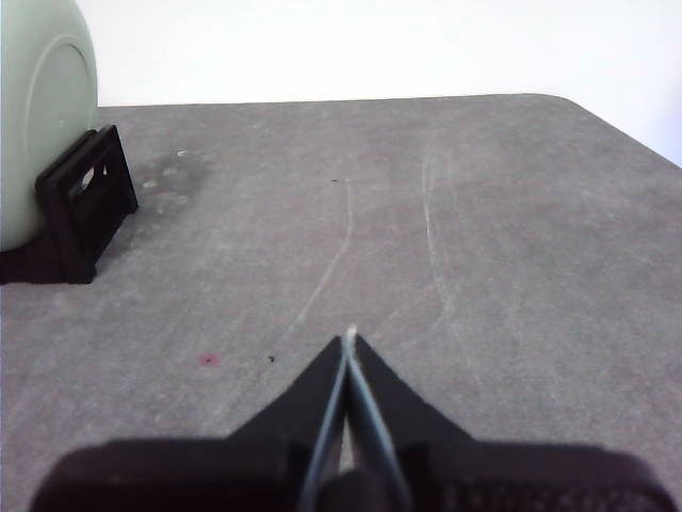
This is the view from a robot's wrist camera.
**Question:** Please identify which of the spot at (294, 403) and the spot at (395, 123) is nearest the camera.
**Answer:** spot at (294, 403)

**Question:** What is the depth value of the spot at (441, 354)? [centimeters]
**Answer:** 29.1

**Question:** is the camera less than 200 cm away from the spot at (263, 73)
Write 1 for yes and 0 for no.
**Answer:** 1

